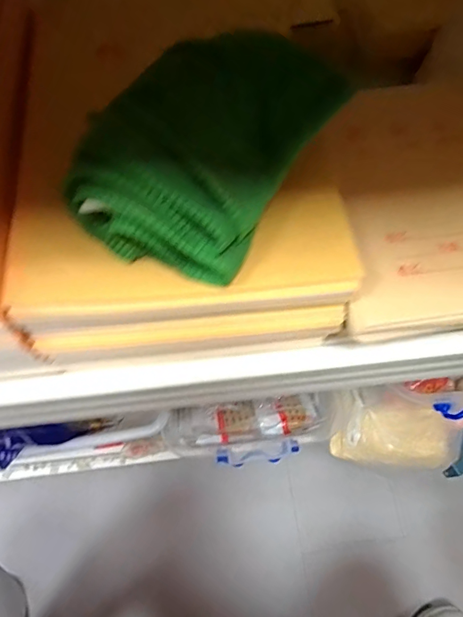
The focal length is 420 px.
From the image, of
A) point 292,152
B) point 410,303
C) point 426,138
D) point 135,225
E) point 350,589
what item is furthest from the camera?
point 350,589

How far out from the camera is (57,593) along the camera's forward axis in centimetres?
75.7

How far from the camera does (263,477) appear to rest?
0.85 meters

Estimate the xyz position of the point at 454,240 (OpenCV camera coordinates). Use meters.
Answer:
(0.142, -0.043, 0.265)

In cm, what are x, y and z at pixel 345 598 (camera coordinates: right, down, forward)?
(20.7, 52.7, 75.8)

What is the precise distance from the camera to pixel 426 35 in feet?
1.26

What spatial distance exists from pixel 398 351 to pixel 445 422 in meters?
0.42

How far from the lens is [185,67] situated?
210mm

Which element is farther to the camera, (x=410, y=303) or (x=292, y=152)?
(x=410, y=303)

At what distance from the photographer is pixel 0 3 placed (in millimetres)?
274

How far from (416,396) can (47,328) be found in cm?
47.9

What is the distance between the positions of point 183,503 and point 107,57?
77.6 cm

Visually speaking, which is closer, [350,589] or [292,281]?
[292,281]

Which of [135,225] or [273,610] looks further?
[273,610]

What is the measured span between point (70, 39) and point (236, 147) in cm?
17.3

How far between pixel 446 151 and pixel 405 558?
2.572 ft

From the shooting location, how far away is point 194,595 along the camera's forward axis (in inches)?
30.79

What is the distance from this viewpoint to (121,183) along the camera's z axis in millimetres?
187

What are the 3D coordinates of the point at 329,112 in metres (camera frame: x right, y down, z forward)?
(0.052, -0.104, 0.222)

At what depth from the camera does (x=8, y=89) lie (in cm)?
26.0

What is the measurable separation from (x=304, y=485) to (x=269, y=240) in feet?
2.44

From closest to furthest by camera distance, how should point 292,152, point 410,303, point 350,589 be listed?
point 292,152 < point 410,303 < point 350,589

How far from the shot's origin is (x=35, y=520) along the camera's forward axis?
0.79m
